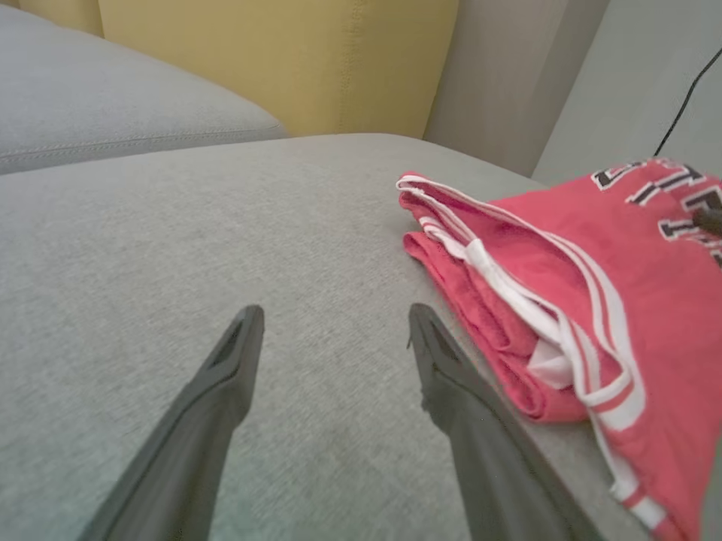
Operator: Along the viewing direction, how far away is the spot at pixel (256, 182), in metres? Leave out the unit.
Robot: 0.275
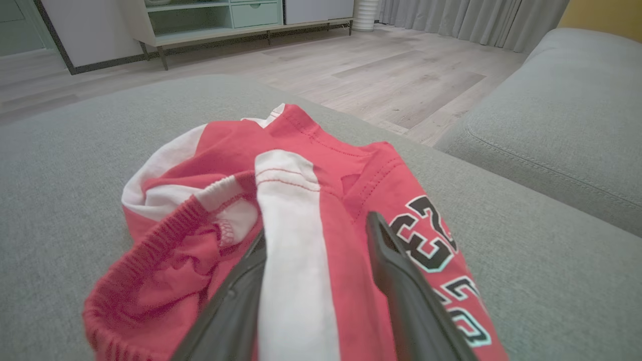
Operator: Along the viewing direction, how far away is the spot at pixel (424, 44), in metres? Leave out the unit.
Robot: 2.463
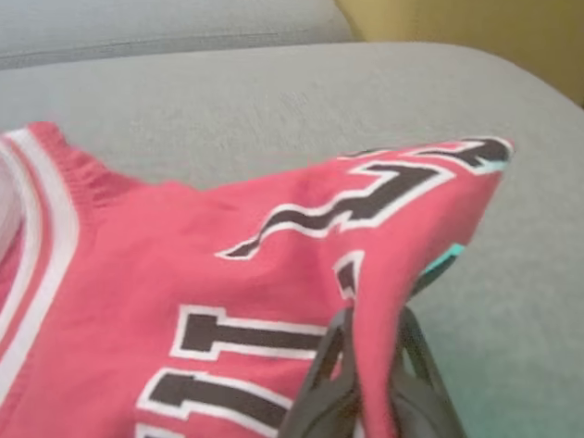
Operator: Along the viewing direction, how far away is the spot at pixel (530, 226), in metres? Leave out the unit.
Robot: 0.216
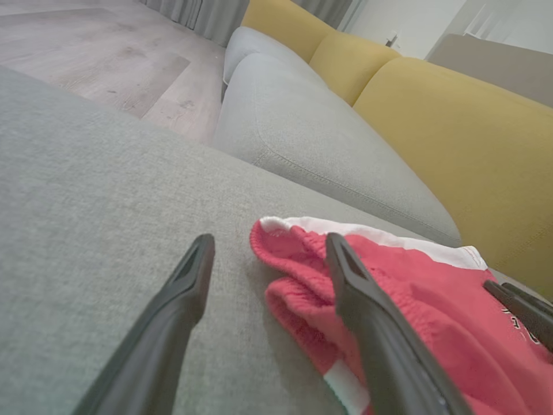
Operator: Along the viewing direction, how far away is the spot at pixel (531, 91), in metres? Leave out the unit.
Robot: 1.018
